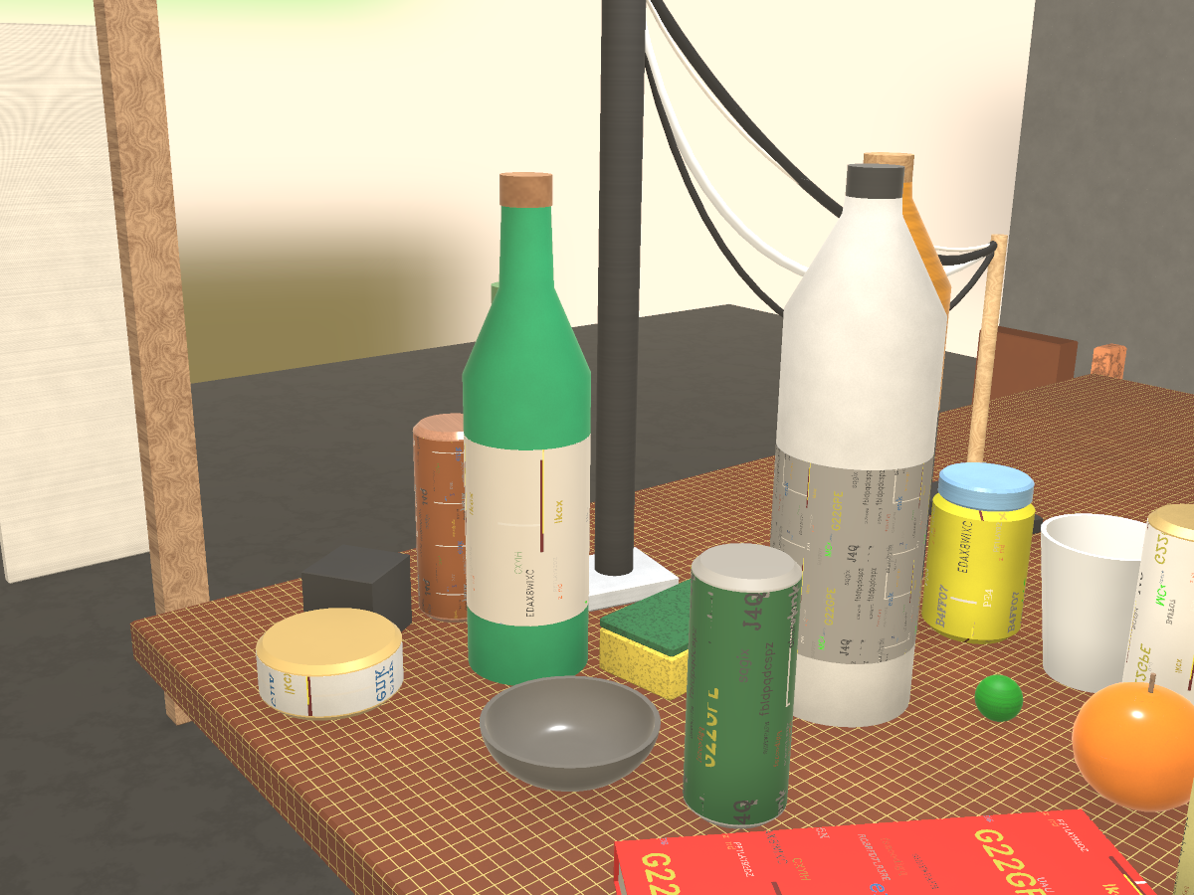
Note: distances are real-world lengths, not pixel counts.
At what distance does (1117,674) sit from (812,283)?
1.018 ft

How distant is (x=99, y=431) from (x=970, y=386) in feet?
11.612

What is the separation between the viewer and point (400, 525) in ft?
11.749

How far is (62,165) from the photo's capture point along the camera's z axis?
2.985 m

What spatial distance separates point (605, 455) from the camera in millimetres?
847

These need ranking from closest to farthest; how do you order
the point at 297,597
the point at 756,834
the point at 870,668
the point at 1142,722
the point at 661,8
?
1. the point at 756,834
2. the point at 1142,722
3. the point at 870,668
4. the point at 661,8
5. the point at 297,597

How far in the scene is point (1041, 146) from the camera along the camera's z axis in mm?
3703

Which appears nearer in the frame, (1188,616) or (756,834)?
(756,834)

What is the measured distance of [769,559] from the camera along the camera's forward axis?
1.945ft

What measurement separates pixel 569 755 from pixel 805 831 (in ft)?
0.479

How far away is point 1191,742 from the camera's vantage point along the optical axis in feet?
1.970

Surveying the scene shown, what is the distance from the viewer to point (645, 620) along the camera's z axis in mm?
755

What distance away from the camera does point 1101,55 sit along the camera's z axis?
3.507 meters

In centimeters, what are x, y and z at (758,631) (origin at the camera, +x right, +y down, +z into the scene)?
(7.5, 8.6, 57.3)

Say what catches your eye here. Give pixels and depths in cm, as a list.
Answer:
- block (361, 583): 76.9 cm
- can (740, 683): 58.1 cm

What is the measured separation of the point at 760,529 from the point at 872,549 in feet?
1.090

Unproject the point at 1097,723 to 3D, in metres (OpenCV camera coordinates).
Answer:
(0.252, 0.139, 0.618)

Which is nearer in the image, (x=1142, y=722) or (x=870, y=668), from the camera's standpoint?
(x=1142, y=722)
